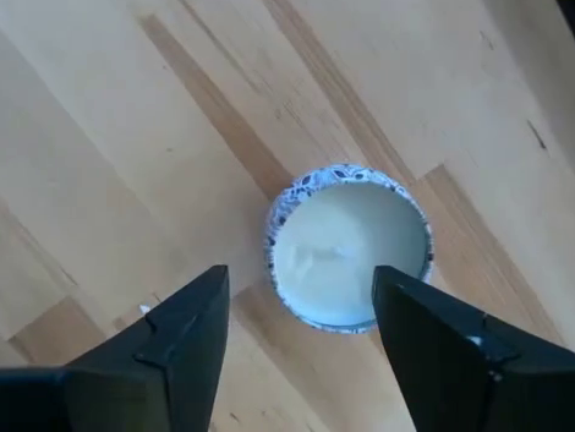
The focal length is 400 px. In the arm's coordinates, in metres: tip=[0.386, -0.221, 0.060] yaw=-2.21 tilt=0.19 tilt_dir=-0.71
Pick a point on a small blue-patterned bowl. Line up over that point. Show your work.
Small blue-patterned bowl: at (346, 245)
Going straight down, the gripper lands at: (298, 245)
Offset right in the picture ≈ 0.019 m
Offset up in the picture ≈ -0.001 m
Picture right, in the arm's axes = (cos(yaw), sin(yaw)) = (cos(-2.21), sin(-2.21)) = (-0.597, -0.803)
Picture up, in the arm's axes = (-sin(yaw), cos(yaw)) = (0.803, -0.597)
Move = offset right * picture right + offset up * picture up = 0.019 * (-0.597, -0.803) + (-0.001) * (0.803, -0.597) = (-0.012, -0.015) m
Goal = tip + move = (0.386, -0.221) + (-0.012, -0.015) = (0.374, -0.236) m
Length of the move = sqrt((-0.012)^2 + (-0.015)^2) = 0.019 m
Lined up before moving (within 0.02 m)? 0.019 < 0.02, so yes
